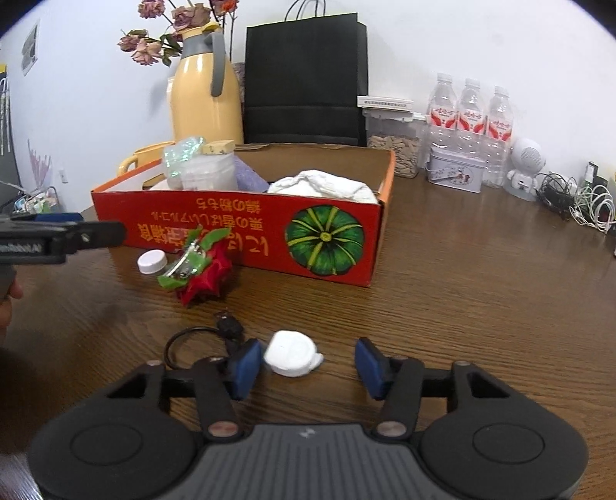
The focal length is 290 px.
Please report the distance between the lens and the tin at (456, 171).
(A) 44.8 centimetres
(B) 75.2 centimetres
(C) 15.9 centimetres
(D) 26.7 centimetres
(A)
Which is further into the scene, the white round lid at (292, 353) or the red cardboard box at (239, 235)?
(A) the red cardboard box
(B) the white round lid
(A)
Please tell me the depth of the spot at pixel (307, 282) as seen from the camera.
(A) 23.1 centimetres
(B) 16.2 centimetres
(A)
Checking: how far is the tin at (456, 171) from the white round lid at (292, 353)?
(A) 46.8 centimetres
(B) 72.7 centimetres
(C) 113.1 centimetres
(A)
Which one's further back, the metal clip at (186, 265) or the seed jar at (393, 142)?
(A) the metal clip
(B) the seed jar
(B)
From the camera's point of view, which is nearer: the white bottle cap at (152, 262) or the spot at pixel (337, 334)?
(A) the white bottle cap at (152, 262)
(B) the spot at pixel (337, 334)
(B)
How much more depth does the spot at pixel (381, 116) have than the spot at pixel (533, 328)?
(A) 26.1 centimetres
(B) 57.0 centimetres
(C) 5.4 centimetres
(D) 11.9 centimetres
(A)
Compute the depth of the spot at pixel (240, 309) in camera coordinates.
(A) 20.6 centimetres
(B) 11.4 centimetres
(A)
